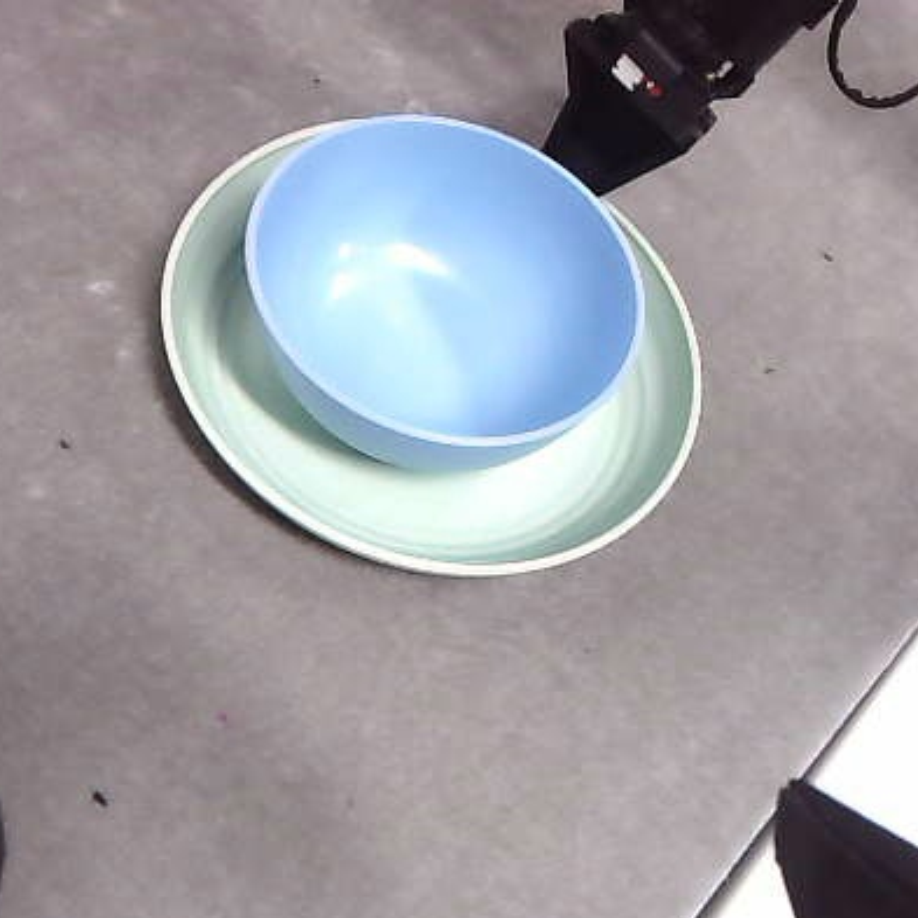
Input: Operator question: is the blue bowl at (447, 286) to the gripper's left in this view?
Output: no
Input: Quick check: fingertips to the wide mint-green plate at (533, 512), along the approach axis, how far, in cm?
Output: About 26.5 centimetres, forward only.
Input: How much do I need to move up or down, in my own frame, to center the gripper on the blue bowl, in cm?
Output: About 2.6 centimetres up.
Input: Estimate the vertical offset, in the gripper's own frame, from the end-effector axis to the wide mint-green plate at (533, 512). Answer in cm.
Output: Go 4.8 centimetres down.
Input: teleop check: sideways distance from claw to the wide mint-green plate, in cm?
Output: For the wide mint-green plate: 5.0 centimetres right.
